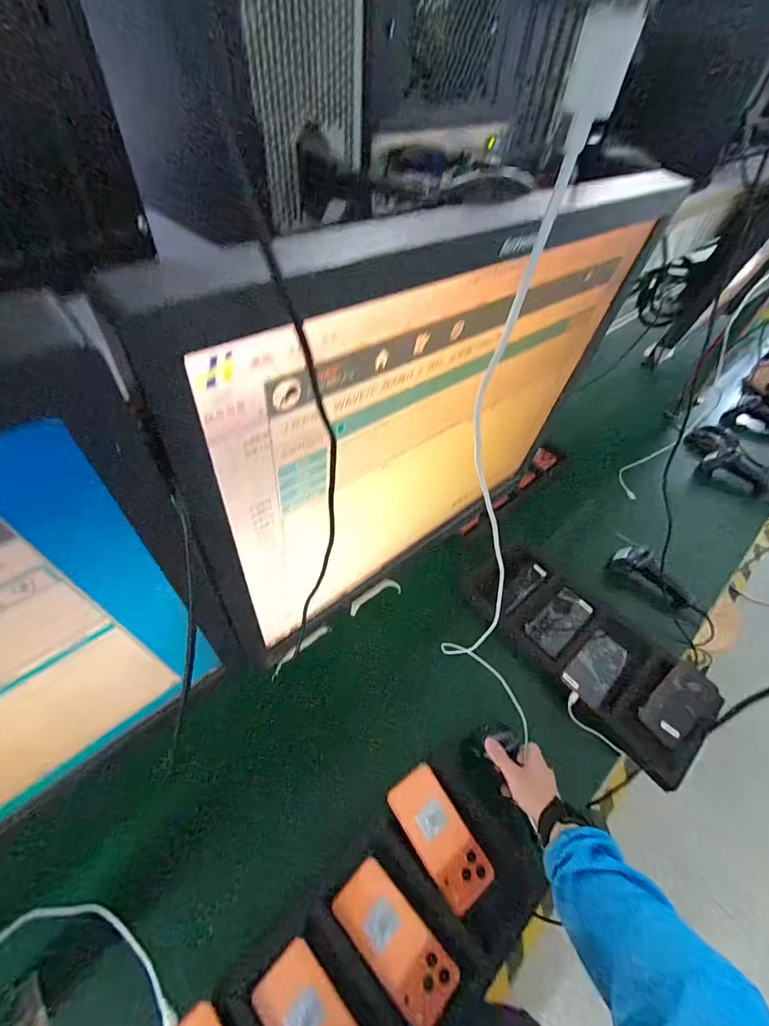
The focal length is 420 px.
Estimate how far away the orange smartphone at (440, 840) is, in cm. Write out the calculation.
Opposite edges: (402, 778), (479, 898)
True span across the view ≈ 20.3 cm
Apparent span = √((479 - 402)² + (898 - 778)²) = 143 px
Depth = focal length · true span / apparent span = 420 · 20.3 / 143 = 59.6 cm
